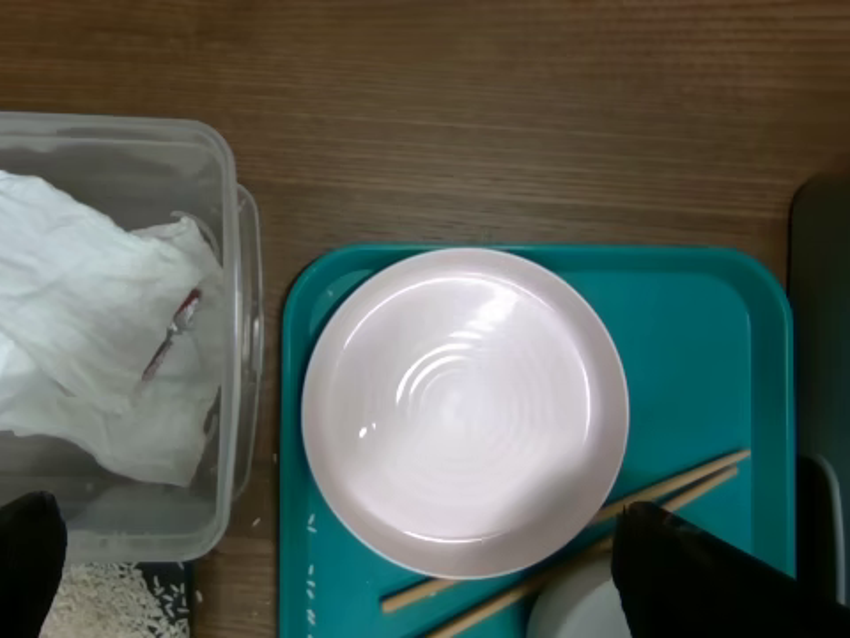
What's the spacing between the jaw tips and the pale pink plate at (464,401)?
25.8 centimeters

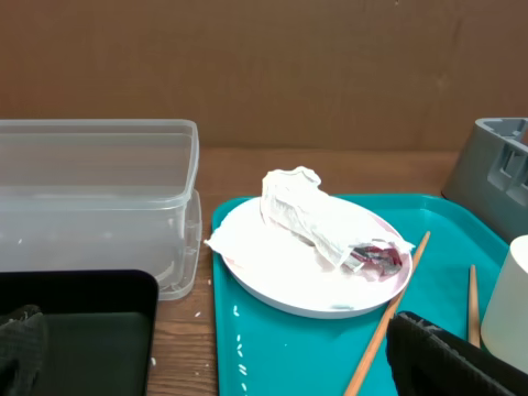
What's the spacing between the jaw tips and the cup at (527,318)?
24.8 centimeters

